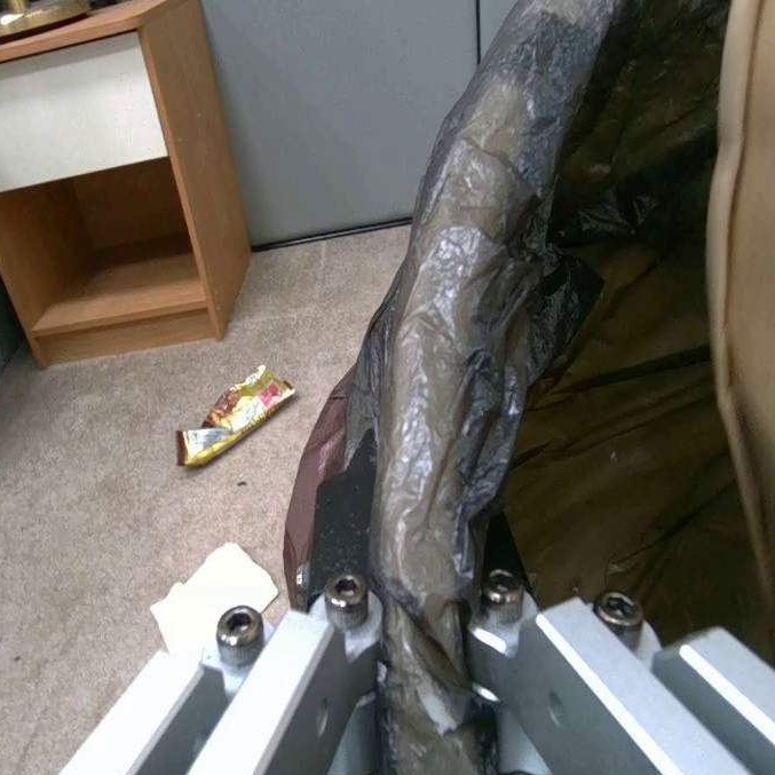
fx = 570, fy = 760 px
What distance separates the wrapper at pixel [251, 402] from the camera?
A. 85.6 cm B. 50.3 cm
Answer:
A. 85.6 cm
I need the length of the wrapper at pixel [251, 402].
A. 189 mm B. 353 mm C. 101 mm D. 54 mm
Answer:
A. 189 mm
